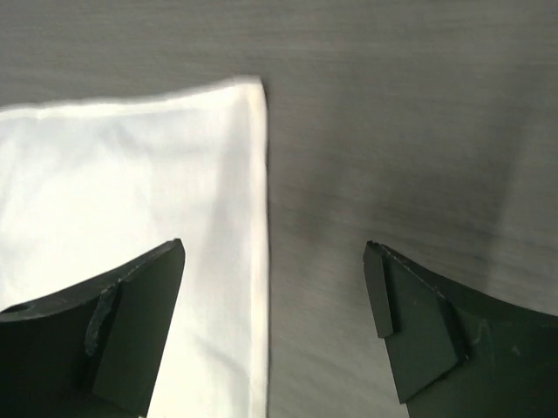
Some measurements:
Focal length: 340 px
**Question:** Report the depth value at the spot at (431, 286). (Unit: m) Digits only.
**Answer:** 0.091

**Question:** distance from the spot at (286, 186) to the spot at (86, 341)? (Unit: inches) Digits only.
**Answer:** 4.8

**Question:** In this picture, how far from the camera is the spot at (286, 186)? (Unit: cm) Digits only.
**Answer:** 18.0

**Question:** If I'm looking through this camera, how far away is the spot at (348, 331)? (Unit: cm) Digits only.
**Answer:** 16.8

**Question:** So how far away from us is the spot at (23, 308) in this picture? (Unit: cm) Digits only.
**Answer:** 7.1

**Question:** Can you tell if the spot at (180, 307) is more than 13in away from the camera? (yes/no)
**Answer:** no

